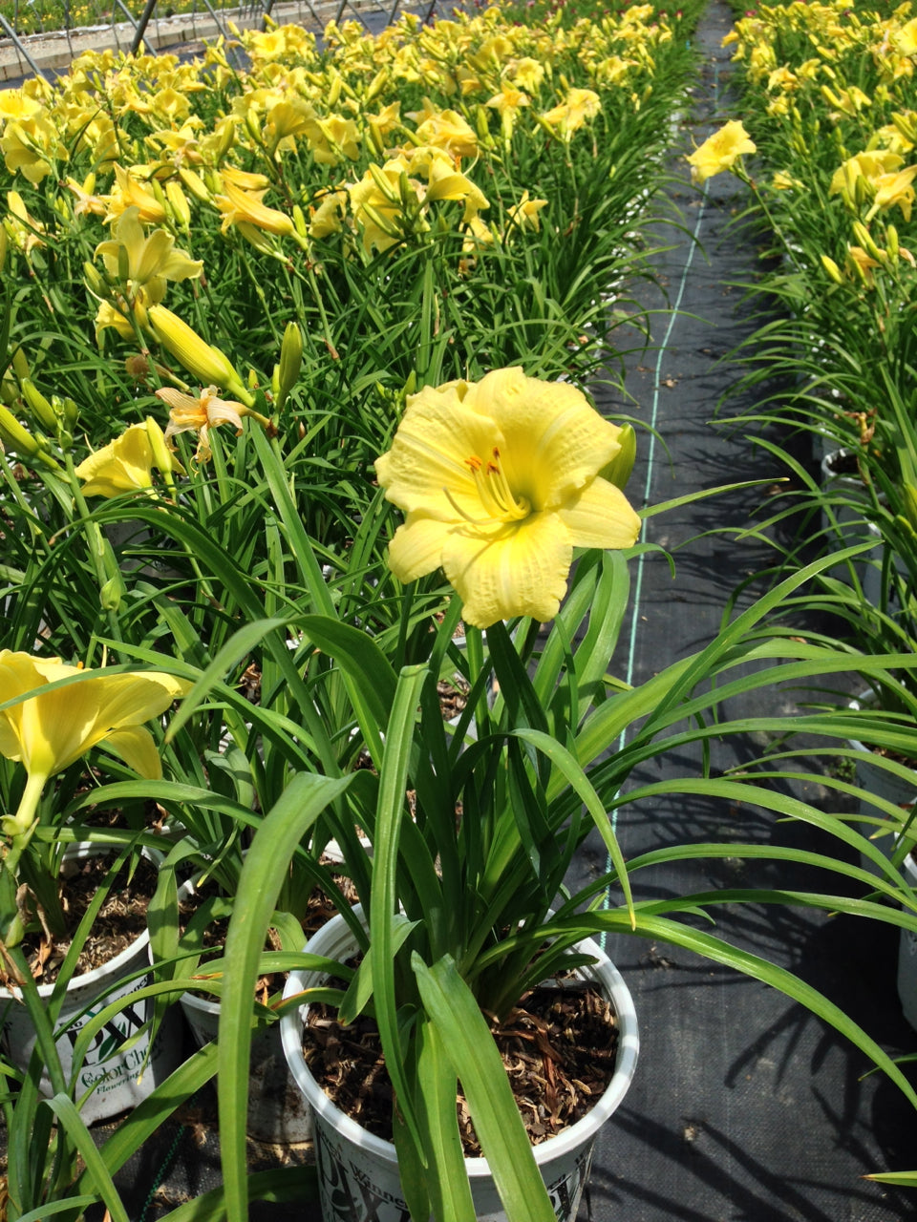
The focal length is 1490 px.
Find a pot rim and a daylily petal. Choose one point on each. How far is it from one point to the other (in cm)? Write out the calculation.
Pot rim: at (471, 1166), depth: about 75.1 cm
Daylily petal: at (544, 434), depth: about 70.2 cm
Difference in the image plane: about 36.6 cm
Depth difference = 75.1 - 70.2 = 4.9 cm
Total distance = sqrt(difference in the image plane^2 + depth difference^2) = sqrt(36.6^2 + 4.9^2) = 36.9 cm
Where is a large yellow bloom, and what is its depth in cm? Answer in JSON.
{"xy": [502, 492], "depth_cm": 72.7}
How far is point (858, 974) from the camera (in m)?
1.084
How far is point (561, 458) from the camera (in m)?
0.699
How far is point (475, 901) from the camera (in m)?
0.823
